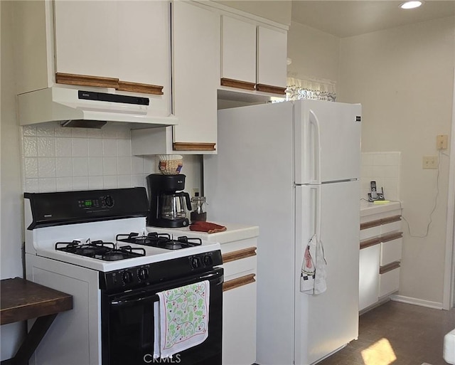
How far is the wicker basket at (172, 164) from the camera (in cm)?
258.2
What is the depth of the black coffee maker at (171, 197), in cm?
260.7
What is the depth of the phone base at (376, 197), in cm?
411.3
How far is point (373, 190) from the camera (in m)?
4.135
